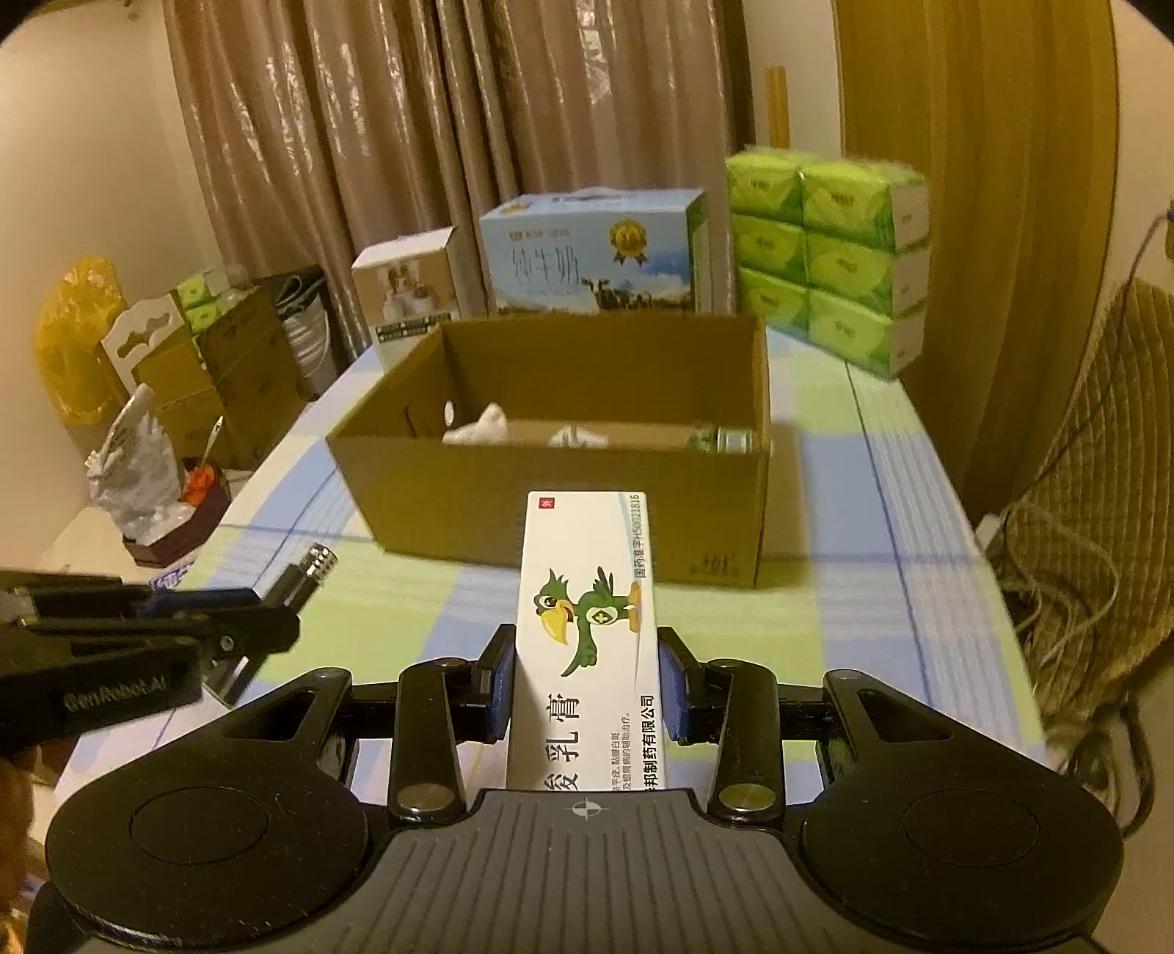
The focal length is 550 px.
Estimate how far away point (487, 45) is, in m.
1.071
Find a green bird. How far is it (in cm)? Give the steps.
Position in the image: (596, 607)
Edge pixels: (545, 628), (639, 590)
Span in pixels = sqrt((639 - 545)^2 + (628 - 590)^2) = 101 px
Actual span ≈ 2.6 cm
Distance from the camera = focal length * actual span / span in pixels = 550 * 2.6 / 101 = 14.2 cm
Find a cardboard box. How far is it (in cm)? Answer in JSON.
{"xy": [430, 498], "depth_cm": 41.8}
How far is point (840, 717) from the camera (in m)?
0.074
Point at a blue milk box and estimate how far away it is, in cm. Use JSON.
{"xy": [588, 249], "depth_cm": 61.6}
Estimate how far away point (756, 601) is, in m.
0.395
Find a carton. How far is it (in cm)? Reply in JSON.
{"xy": [585, 723], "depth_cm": 11.9}
